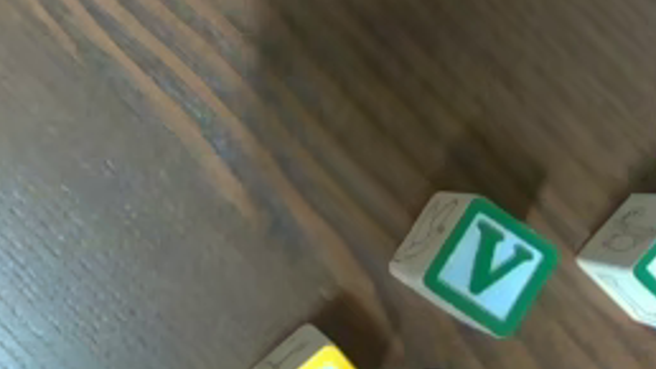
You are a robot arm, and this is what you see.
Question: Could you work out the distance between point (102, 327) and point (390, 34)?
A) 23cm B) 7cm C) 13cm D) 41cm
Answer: C

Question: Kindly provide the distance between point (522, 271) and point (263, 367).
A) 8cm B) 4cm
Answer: A

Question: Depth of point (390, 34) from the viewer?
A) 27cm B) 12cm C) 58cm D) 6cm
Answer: A

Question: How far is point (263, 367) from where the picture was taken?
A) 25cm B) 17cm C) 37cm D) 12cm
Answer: A

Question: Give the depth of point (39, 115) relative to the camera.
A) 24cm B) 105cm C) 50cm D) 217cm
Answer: A

